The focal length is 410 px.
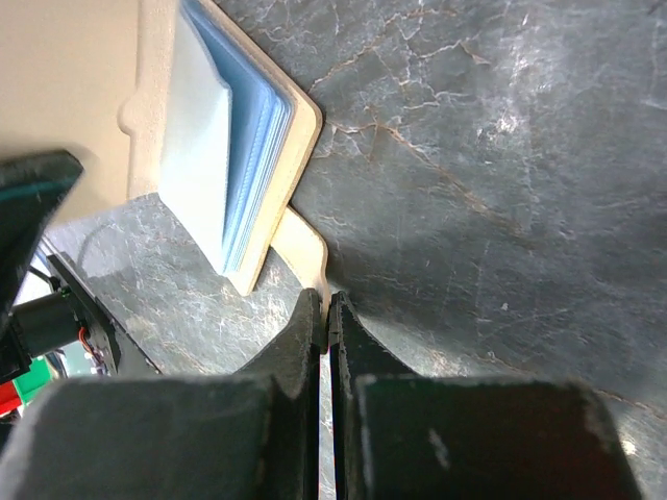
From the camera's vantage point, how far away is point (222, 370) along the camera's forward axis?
25.4cm

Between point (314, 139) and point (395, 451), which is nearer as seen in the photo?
point (395, 451)

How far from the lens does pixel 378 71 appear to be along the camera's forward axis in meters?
0.11

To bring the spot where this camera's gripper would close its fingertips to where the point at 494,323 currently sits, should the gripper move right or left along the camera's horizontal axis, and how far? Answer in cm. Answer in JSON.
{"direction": "right", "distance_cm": 4.6}

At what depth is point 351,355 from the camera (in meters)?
0.09

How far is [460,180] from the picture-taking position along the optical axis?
10.5cm

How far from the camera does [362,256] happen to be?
0.14 meters

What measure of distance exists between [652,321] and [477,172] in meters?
0.05

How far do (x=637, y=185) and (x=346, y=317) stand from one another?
2.86 inches

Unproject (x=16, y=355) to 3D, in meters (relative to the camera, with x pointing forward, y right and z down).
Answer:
(0.421, -0.329, 0.109)

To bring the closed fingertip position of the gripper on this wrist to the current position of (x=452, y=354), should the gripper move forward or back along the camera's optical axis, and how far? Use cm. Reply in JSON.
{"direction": "back", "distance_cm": 2.5}

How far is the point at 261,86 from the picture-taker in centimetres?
13.1

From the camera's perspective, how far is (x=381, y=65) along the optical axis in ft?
0.36

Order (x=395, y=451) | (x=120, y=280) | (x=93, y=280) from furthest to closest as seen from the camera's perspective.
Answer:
(x=93, y=280), (x=120, y=280), (x=395, y=451)

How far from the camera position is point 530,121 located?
89mm

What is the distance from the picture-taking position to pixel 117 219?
1.001 feet

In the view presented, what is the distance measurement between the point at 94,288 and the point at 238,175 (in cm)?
36.2

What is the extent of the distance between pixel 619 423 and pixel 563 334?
2.4 centimetres

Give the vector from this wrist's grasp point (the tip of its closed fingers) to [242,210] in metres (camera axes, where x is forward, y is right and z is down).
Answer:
(0.012, -0.033, -0.034)

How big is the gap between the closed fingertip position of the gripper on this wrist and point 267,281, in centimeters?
4.5

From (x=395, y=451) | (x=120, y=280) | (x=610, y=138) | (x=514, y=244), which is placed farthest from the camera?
(x=120, y=280)

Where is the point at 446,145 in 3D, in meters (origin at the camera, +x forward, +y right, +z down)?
(0.104, 0.029, -0.027)

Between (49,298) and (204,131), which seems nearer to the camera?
(204,131)

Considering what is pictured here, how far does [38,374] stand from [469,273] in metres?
0.79

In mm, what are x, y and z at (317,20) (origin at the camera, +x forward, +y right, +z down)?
(120, -4, -68)

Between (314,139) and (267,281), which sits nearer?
(314,139)

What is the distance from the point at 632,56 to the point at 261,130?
0.10 metres
